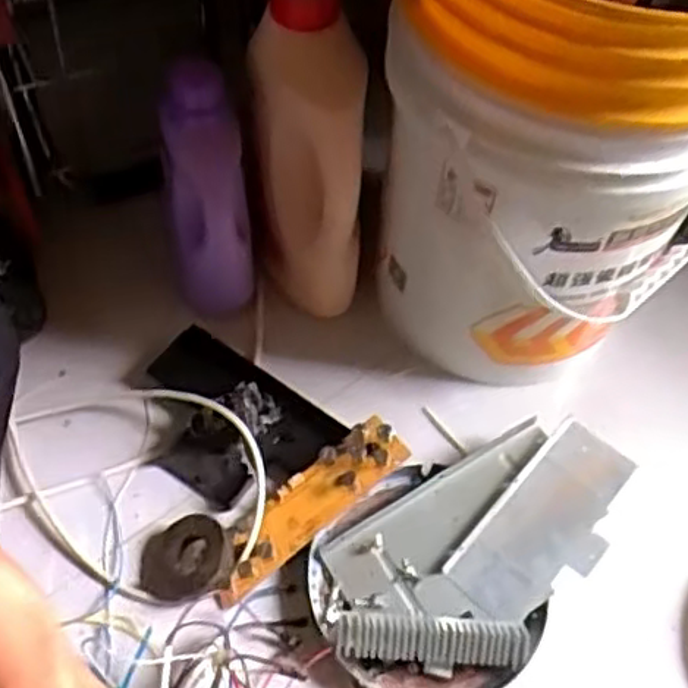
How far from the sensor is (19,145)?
0.90 meters

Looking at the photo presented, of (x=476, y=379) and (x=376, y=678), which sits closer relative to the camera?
(x=376, y=678)

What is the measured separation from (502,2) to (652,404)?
53.9 cm

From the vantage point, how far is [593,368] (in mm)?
920

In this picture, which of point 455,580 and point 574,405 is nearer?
point 455,580

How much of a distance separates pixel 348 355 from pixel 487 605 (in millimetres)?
288

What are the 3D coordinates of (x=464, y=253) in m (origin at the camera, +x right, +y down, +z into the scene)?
(0.104, -0.080, 0.743)

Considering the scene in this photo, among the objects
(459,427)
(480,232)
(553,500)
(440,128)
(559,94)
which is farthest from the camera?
(459,427)

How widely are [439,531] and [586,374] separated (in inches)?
10.10

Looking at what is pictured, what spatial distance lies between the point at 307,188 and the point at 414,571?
372mm

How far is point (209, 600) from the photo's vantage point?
0.74 meters

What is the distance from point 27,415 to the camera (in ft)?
2.72

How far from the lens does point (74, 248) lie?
98.8 cm

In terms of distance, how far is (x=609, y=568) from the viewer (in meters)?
0.76

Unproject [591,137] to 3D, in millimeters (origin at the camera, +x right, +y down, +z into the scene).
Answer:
(167, -140, 573)

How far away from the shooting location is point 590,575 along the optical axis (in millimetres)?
759

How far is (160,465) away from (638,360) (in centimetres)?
50.9

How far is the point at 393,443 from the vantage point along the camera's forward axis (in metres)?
0.79

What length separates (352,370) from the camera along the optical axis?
2.945 feet

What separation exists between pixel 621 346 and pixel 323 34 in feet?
1.51

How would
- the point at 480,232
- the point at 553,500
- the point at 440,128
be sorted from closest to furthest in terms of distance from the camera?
the point at 440,128, the point at 480,232, the point at 553,500

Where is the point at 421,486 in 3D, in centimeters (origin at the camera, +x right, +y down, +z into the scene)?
(7.0, 12.7, 79.8)

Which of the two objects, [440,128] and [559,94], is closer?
[559,94]
